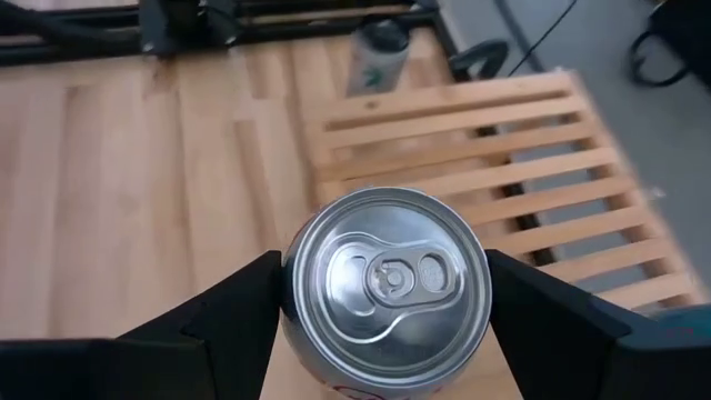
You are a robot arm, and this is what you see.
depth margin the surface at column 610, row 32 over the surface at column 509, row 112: 1635 mm
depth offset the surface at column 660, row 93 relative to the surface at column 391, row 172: 1509 mm
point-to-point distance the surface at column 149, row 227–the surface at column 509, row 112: 387 mm
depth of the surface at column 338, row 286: 94 mm
